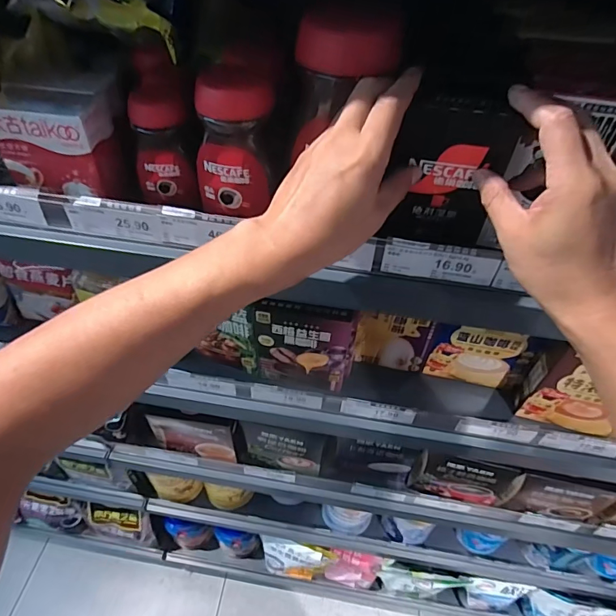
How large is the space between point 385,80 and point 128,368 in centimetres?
25.7

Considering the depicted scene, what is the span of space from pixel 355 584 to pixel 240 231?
1242mm

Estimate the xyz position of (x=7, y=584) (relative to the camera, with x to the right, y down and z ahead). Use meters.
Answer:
(-0.878, 0.805, 1.260)

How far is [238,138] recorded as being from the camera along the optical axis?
1.195 feet

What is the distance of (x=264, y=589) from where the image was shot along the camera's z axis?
1.317 meters

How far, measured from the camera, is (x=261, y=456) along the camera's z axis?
0.813 meters

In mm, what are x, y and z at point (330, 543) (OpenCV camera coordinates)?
(54, 571, 1048)

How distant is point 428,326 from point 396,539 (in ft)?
2.206

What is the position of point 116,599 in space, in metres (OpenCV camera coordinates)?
(-0.585, 0.893, 1.322)

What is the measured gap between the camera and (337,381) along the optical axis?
0.611 m

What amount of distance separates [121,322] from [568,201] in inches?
11.39

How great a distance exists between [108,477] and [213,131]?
0.906 metres

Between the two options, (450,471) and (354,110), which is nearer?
(354,110)

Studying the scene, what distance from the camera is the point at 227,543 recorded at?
125.0cm

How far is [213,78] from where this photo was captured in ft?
1.121

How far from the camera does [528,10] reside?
43.7 centimetres

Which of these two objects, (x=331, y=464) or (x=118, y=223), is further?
(x=331, y=464)

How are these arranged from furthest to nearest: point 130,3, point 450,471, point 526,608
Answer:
point 526,608, point 450,471, point 130,3

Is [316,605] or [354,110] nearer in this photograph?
[354,110]

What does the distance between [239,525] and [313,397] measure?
0.648 meters

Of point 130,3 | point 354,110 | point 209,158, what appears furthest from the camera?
point 130,3

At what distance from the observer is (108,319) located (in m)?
0.280

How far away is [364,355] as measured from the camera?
25.88 inches
